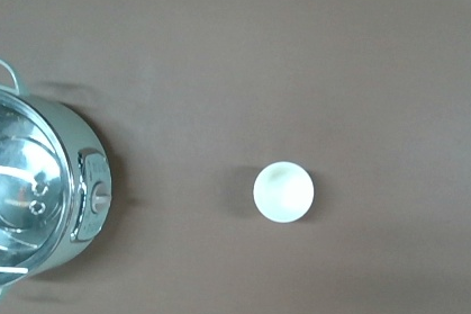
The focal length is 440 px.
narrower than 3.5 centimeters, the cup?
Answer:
No.
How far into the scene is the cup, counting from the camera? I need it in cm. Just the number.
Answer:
57.9
